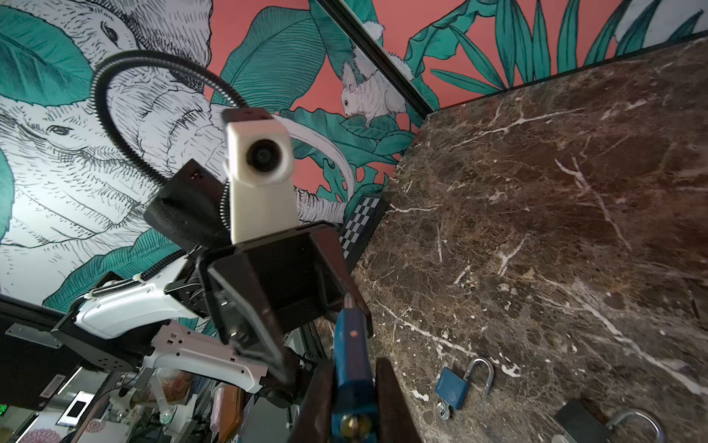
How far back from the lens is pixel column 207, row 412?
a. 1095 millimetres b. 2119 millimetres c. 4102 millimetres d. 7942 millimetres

a. 1095 millimetres

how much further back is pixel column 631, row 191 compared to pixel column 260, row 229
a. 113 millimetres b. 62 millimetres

a. 113 millimetres

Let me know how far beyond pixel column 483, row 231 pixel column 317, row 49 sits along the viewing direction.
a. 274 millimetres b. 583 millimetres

a. 274 millimetres

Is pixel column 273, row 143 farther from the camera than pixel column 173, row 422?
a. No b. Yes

a. No

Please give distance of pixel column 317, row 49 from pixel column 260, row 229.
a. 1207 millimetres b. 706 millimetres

b. 706 millimetres

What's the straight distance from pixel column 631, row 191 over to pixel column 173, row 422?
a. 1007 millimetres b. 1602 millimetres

b. 1602 millimetres

